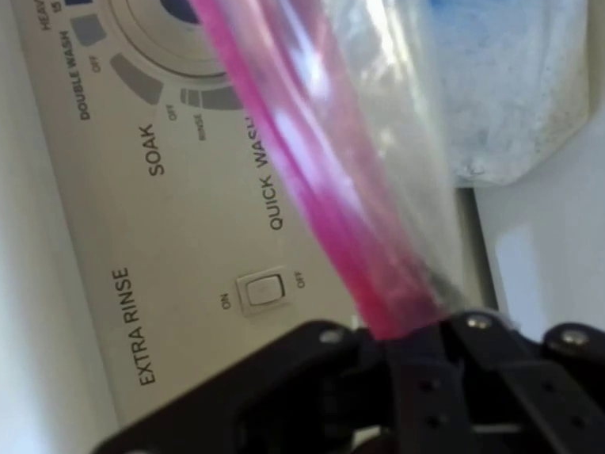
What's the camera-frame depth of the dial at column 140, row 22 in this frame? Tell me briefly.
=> Close to 8.7 inches.
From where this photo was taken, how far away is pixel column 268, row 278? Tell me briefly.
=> Roughly 9.3 inches.
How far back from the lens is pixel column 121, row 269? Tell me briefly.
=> 8.6 inches from the camera.
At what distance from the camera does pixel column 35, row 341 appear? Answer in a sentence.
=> That's 7.6 inches.
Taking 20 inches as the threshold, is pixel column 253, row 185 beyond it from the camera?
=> No
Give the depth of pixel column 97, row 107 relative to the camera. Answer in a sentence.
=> It's 8.6 inches away.
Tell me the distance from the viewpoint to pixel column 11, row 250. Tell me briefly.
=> 7.5 inches or so.
